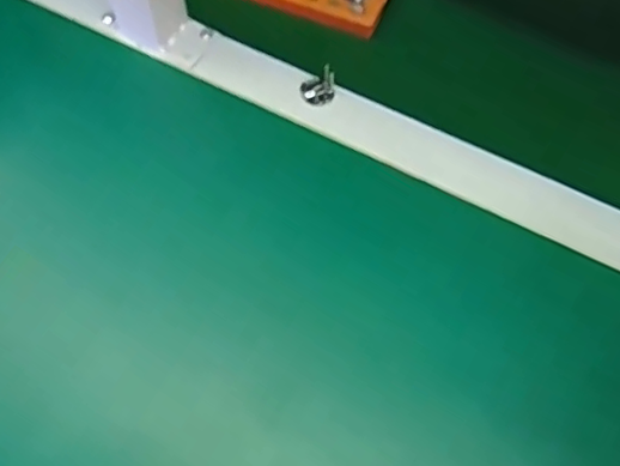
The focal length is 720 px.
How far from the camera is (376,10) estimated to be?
536 mm

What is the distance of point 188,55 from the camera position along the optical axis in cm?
52.1

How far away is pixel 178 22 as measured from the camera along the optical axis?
0.52m

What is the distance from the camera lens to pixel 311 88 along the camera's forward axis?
50.6 cm

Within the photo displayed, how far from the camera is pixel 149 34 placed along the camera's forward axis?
20.39 inches

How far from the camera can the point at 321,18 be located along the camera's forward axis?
53.9 cm
